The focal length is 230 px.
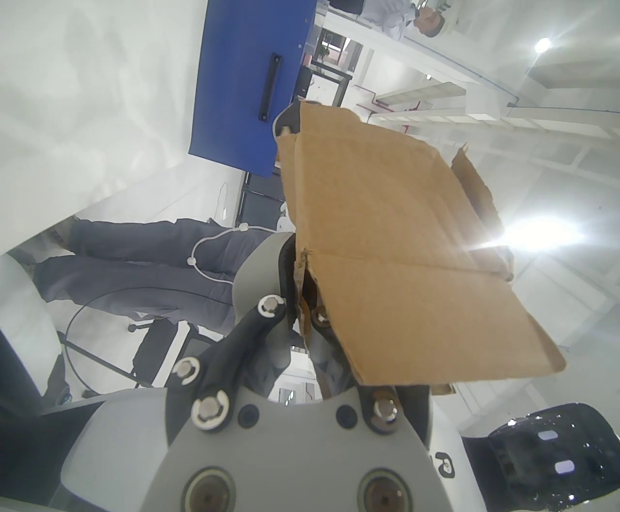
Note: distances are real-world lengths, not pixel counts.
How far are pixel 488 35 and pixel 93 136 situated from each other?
628.9 centimetres

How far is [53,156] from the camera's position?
0.208 metres

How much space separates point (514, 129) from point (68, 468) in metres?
6.672

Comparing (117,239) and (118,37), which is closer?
(118,37)

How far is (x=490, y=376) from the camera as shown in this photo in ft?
0.212

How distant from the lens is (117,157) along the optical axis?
30.1cm

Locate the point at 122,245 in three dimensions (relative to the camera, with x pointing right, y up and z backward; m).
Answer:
(-0.690, 0.040, -0.873)

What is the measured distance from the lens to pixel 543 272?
3.381m

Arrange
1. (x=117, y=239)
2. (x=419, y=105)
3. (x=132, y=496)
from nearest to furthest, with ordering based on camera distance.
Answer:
(x=132, y=496), (x=117, y=239), (x=419, y=105)

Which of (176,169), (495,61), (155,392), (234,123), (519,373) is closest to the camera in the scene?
(519,373)

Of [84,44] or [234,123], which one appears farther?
[234,123]

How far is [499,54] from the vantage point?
12.451 ft

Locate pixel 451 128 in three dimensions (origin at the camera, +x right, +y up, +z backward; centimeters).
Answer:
(368.0, 311.2, -547.7)

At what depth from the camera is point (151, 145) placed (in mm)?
371

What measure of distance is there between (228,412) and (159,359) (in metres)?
1.629

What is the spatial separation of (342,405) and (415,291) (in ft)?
0.143

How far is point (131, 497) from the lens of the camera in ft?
0.893

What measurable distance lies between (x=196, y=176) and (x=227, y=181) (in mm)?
1254

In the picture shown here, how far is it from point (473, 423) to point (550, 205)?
3916mm

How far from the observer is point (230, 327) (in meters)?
0.817

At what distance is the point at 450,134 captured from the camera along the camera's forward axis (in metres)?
5.474

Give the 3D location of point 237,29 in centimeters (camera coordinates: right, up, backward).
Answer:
(-12.7, 45.3, -43.9)

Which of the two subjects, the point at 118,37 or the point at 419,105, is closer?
the point at 118,37
